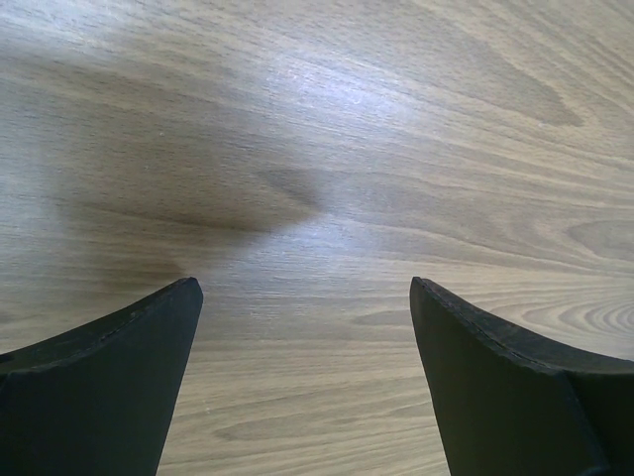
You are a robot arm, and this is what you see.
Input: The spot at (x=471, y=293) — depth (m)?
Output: 0.240 m, roughly.
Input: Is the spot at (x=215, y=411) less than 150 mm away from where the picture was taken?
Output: No.
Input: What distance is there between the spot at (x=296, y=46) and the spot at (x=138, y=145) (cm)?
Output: About 6.8 cm apart.
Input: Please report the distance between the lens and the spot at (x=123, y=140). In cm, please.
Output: 13.2 cm from the camera.
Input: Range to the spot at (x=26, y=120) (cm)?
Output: The spot at (x=26, y=120) sits about 11.9 cm away.
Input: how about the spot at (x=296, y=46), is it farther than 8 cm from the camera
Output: Yes.
